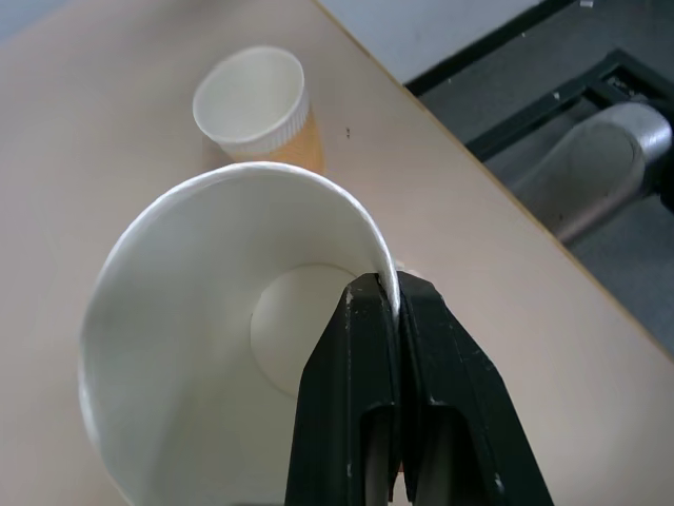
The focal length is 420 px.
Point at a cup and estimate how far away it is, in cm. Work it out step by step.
Location: (251, 105)
Edge pixels: (203, 131), (308, 105)
Size in the image = √((308 − 203)² + (131 − 105)²) = 108 px
Physical size ≈ 6.6 cm
Distance from the camera = focal length × physical size ÷ size in the image = 420 × 6.6 ÷ 108 = 25.7 cm
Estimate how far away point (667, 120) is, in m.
0.38
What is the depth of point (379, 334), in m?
0.07
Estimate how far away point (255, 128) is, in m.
0.25
